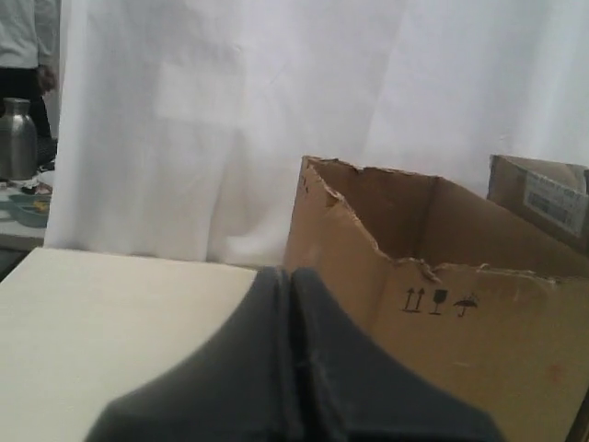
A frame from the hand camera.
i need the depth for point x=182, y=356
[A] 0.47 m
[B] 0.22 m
[A]
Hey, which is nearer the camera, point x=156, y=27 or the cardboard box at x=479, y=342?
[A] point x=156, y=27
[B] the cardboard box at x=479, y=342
[B]
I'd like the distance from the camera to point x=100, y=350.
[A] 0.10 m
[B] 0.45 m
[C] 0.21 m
[B]
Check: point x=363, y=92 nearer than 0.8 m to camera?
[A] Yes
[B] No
[A]
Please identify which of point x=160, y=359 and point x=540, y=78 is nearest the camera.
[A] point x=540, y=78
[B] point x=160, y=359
[B]
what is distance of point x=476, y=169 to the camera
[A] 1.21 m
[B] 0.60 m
[B]
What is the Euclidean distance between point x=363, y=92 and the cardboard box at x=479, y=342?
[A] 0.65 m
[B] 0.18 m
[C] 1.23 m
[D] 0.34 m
[D]
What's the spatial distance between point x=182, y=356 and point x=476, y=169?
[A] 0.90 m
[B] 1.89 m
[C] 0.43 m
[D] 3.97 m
[C]
